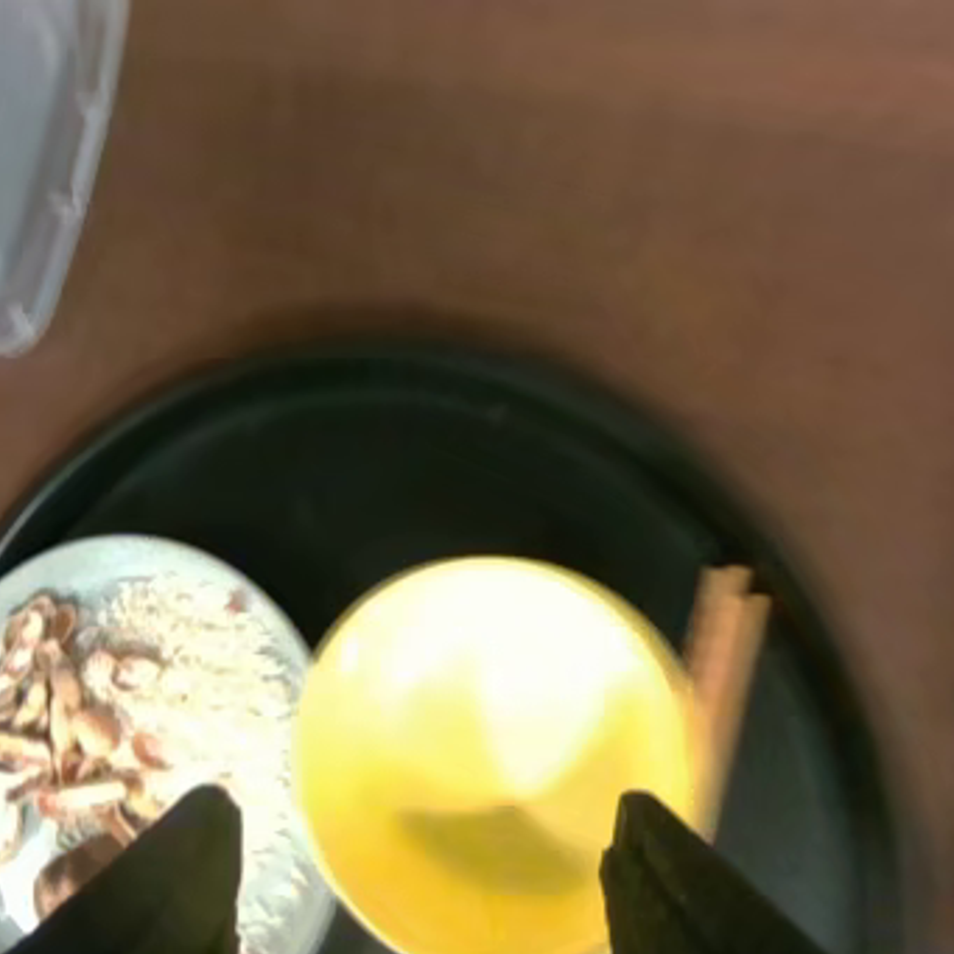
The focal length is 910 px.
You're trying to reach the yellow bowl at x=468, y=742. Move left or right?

Right.

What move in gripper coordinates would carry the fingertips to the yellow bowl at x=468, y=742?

1.6 cm to the right / 13.3 cm down / 17.6 cm forward.

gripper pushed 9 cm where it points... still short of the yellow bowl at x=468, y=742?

Yes.

